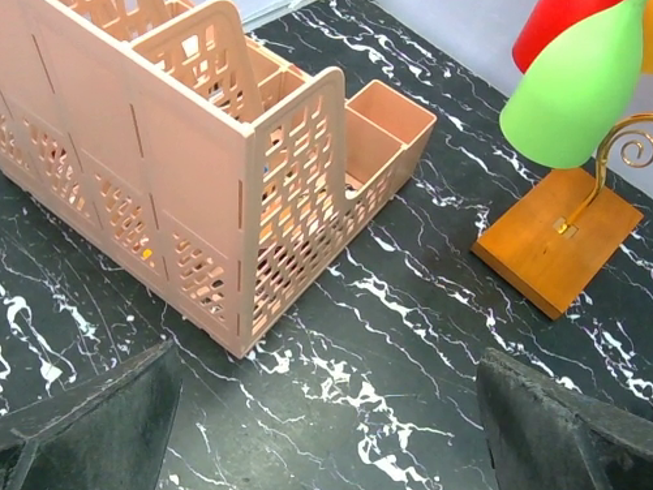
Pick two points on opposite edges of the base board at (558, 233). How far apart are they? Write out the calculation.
True size ≈ 11.6 cm
Opposite edges: (520, 201), (599, 269)
Size in the image = sqrt((599 - 520)^2 + (269 - 201)^2) = 104 px
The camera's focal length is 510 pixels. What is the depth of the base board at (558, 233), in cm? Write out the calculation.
Distance = focal length * true size / size in the image = 510 * 11.6 / 104 = 56.9 cm
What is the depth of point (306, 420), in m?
0.450
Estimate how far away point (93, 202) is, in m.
0.418
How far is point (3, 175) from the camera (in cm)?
52.0
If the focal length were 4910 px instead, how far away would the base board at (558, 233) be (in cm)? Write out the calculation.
Distance = focal length * true size / size in the image = 4910 * 11.6 / 104 = 547.7 cm
